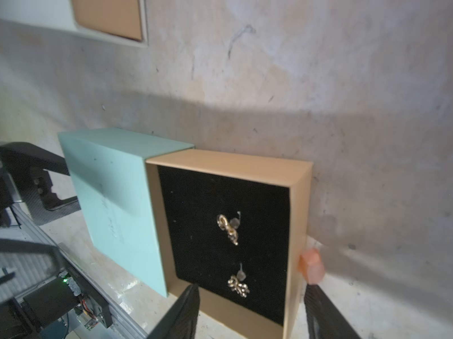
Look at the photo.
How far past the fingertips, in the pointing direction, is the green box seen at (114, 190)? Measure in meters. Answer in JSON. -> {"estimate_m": 0.036}
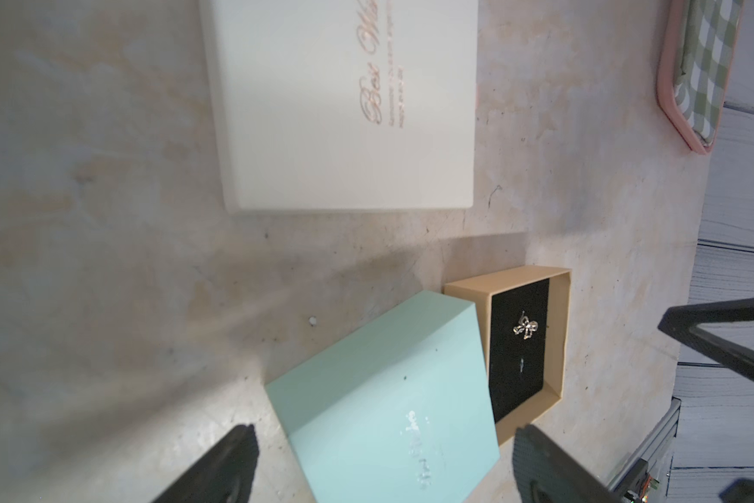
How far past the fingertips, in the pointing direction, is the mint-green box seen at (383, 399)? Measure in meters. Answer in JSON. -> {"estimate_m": 0.013}
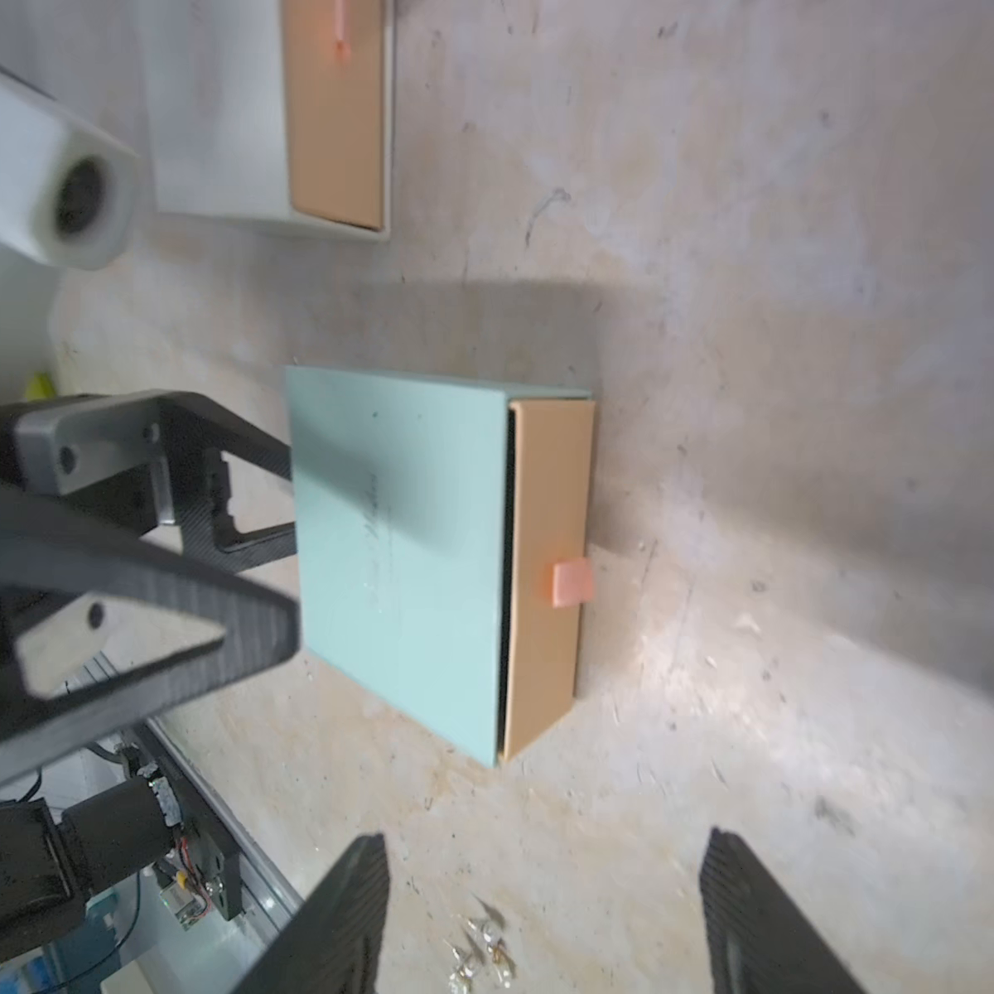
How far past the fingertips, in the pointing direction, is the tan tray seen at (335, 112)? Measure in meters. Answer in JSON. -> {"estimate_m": 0.131}
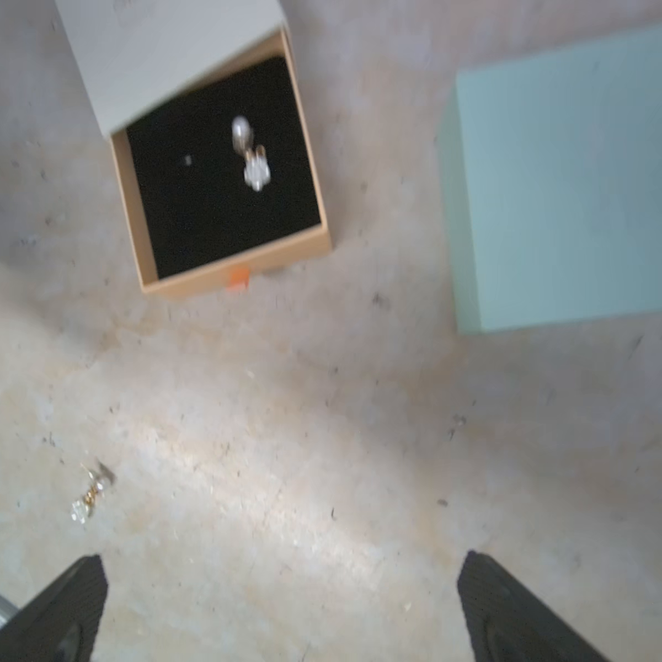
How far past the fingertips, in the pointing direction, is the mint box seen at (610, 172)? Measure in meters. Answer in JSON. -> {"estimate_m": 0.081}
